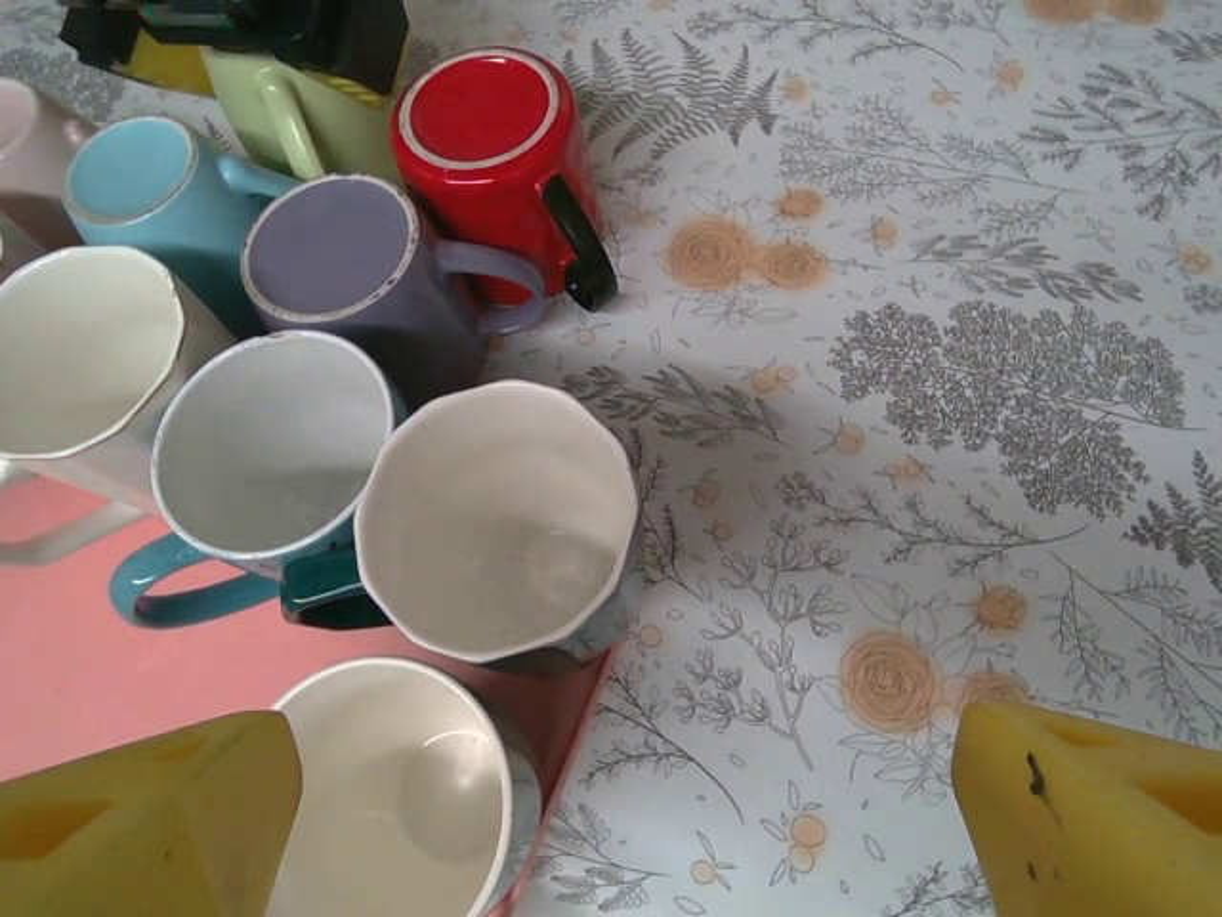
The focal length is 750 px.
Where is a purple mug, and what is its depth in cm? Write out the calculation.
Position in the image: (337, 249)
Opposite edges: (259, 218), (486, 341)
Size in the image = sqrt((486 - 259)^2 + (341 - 218)^2) = 258 px
Real size: about 10.7 cm
Distance from the camera = focal length * real size / size in the image = 750 * 10.7 / 258 = 31.1 cm
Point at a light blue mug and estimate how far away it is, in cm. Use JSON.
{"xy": [134, 172], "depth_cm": 29.6}
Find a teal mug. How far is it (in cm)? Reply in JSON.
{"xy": [268, 449], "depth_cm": 28.2}
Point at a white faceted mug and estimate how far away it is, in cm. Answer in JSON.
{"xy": [493, 514], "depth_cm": 28.3}
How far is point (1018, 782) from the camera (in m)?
0.081
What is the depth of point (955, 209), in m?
0.379
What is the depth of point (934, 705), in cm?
29.2
